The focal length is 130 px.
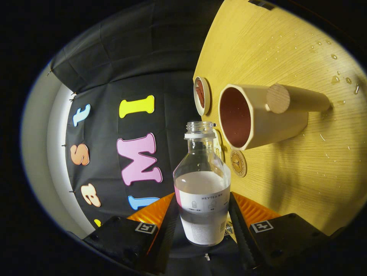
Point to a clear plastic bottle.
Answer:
(201, 184)

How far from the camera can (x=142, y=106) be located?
0.85 metres

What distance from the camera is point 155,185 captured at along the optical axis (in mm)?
719

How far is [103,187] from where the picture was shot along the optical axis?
28.56 inches

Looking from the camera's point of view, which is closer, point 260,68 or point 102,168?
point 260,68

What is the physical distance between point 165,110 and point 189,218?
802 mm

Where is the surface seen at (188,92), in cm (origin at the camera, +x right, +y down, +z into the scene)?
(2.7, -38.7, 87.3)

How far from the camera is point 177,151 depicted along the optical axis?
76.3 cm

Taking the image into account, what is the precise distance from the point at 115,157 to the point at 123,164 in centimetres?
8.4

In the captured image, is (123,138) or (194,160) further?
(123,138)

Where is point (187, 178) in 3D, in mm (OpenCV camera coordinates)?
(2, 42, 108)

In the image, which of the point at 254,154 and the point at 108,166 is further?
the point at 108,166

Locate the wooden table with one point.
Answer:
(301,172)

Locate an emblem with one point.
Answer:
[238, 163]

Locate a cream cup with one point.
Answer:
(263,119)

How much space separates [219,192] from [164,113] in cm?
78.9

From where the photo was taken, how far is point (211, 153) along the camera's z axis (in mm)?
119

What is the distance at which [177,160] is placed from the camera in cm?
75.0

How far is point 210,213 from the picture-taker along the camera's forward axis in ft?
0.32

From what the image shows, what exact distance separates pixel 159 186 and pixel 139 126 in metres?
0.46

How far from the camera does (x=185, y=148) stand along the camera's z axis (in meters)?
0.77
